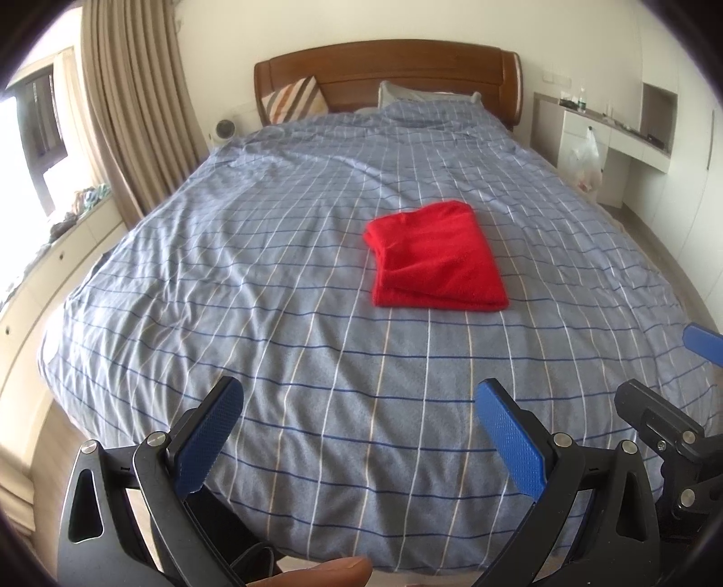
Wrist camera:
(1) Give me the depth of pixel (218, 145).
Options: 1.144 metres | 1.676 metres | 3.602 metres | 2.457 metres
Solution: 1.676 metres
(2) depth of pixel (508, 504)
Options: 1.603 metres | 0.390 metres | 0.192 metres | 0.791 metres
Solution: 0.192 metres
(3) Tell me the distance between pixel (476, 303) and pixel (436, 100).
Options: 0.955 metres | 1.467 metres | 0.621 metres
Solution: 1.467 metres
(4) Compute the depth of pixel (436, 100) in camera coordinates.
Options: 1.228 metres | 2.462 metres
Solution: 1.228 metres
